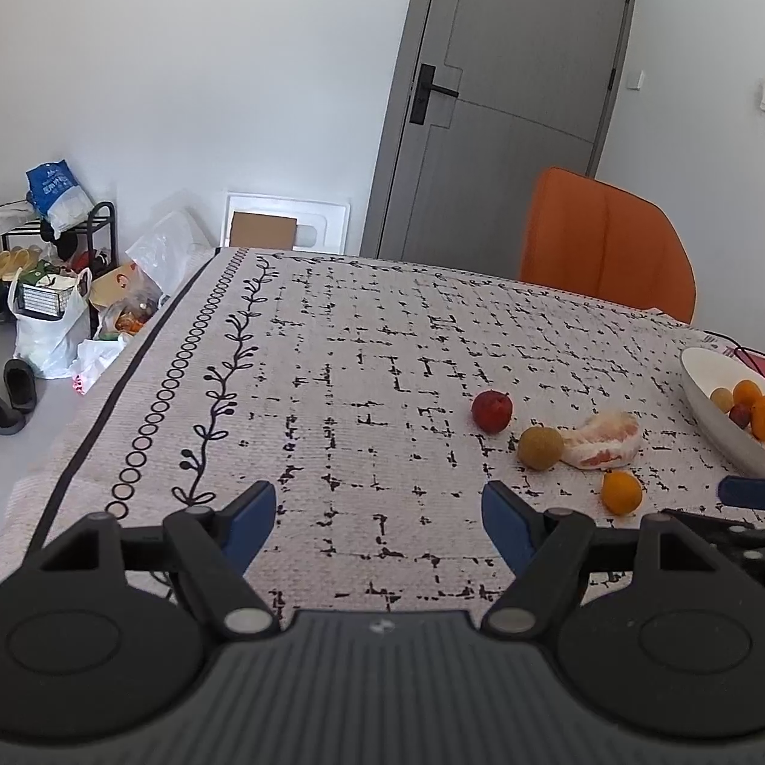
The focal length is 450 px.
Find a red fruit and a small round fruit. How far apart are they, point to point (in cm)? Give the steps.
Red fruit: at (491, 408), depth: about 25.5 cm
Small round fruit: at (541, 443), depth: about 24.2 cm
Offset in the image plane: about 3.3 cm
Depth offset = 25.5 - 24.2 = 1.3 cm
Total distance = sqrt(offset in the image plane^2 + depth offset^2) = sqrt(3.3^2 + 1.3^2) = 3.5 cm
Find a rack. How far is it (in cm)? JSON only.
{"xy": [101, 216], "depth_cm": 140.7}
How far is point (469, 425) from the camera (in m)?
0.267
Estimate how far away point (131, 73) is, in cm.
118.0
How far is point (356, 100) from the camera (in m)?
1.377
